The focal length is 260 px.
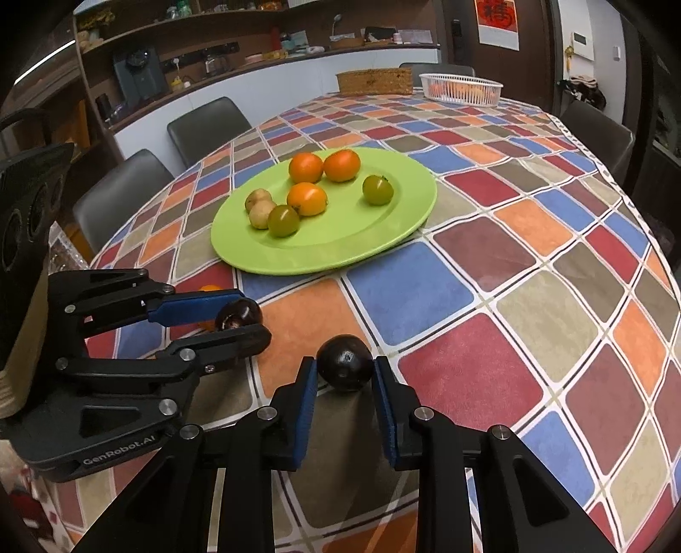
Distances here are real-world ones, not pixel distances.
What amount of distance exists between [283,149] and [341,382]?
431 mm

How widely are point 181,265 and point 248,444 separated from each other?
23.8cm

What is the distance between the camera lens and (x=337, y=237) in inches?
8.18

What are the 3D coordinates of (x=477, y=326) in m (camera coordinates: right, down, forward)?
(0.080, 0.020, 0.145)

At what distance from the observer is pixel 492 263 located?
173 mm

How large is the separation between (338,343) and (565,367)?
5.50 inches

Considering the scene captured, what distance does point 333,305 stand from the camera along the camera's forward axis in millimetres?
172

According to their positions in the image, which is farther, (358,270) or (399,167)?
(399,167)

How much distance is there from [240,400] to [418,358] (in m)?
0.106

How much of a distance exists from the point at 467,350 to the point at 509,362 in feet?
0.090

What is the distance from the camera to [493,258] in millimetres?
176

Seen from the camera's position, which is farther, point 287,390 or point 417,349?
point 417,349

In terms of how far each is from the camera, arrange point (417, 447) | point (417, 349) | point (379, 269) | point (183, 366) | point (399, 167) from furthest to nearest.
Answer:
1. point (399, 167)
2. point (379, 269)
3. point (417, 349)
4. point (183, 366)
5. point (417, 447)

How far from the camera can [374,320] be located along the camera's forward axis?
160mm

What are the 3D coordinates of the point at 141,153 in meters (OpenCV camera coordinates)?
(-0.710, -0.486, 0.609)

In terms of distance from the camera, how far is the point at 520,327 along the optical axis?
0.452 feet

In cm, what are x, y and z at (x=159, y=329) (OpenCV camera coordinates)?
(-16.0, 3.1, 18.5)

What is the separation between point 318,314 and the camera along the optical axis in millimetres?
170

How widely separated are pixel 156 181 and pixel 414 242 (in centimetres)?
90.7

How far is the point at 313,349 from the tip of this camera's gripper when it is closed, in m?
0.032

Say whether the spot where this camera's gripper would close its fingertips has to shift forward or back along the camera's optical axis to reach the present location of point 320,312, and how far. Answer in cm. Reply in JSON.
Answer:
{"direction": "forward", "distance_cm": 4.1}

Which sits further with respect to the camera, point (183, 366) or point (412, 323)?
point (412, 323)

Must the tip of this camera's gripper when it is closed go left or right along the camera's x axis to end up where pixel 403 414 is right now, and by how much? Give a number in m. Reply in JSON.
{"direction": "right", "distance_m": 0.018}

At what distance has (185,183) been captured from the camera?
425 mm

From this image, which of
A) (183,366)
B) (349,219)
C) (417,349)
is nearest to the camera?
(183,366)

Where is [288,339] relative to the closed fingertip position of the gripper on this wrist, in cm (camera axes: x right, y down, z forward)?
(-3.7, -0.8, 3.1)

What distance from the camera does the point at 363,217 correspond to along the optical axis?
0.722 feet
